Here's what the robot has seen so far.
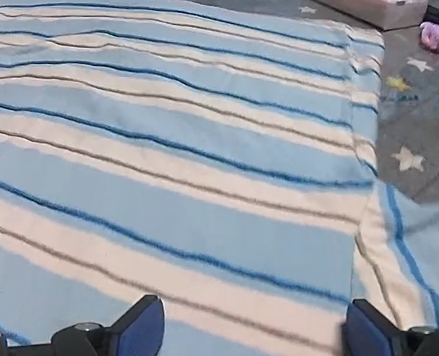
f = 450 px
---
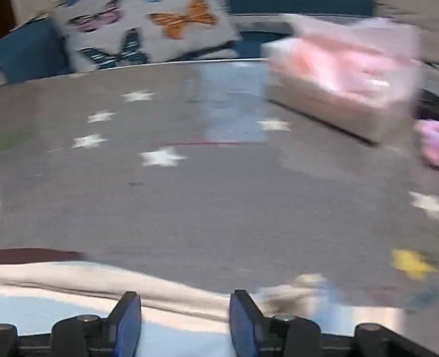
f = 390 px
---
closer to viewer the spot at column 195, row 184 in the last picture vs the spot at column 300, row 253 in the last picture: The spot at column 300, row 253 in the last picture
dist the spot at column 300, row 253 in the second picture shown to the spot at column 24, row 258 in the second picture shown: 155 mm
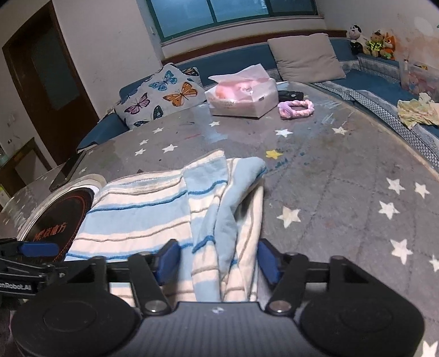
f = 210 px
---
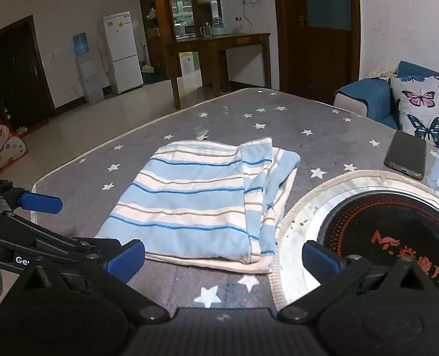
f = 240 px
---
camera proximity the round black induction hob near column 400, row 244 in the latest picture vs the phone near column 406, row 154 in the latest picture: The round black induction hob
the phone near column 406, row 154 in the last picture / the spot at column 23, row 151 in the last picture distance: 3537 mm
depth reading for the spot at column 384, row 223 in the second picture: 224 mm
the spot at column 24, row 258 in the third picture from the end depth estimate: 197 mm
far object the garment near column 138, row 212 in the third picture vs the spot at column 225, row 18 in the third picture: The spot at column 225, row 18 in the third picture
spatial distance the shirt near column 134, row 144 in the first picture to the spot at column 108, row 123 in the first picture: 29 mm
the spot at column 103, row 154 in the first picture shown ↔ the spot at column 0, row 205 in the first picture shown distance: 62 mm
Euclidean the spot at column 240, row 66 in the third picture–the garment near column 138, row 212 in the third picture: 1758 mm
